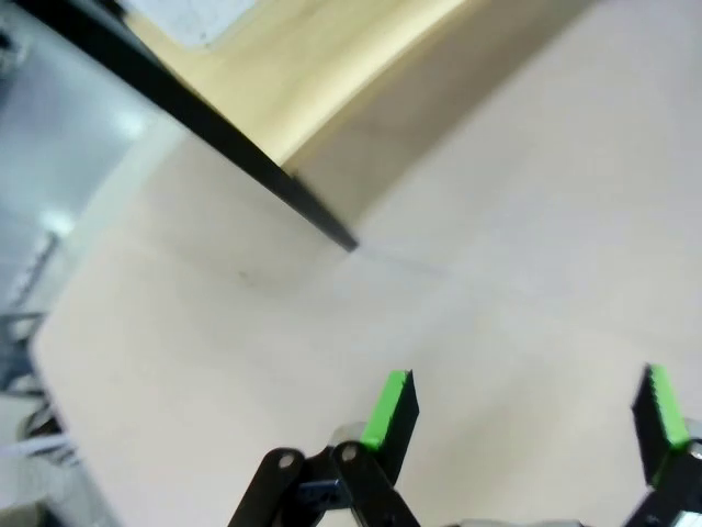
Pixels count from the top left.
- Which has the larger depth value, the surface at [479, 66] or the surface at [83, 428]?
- the surface at [479, 66]
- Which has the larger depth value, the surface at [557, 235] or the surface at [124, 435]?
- the surface at [557, 235]
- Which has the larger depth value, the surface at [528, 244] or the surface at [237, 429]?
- the surface at [528, 244]
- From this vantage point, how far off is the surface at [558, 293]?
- approximately 13.1 inches
